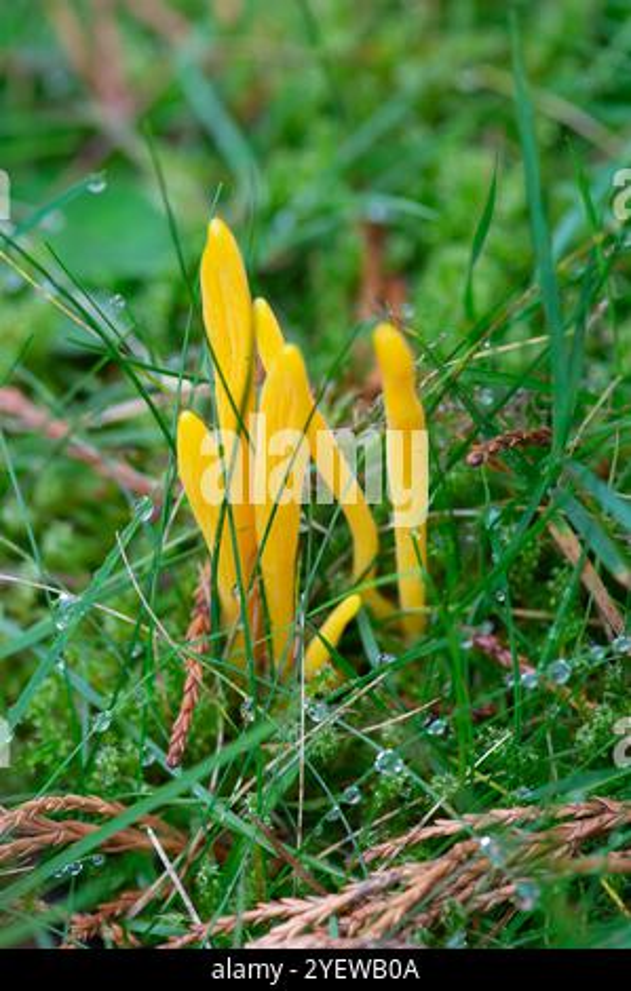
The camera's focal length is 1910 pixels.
I want to know how far the golden spindle mushroom near column 231, row 393 is from the camera. (Unit: millimetres) Reply in plain English.
Answer: Roughly 260 millimeters.
How much does the golden spindle mushroom near column 231, row 393 measure along its longest side, in millimetres? Reply in plain English.
Answer: 54 millimeters or so.
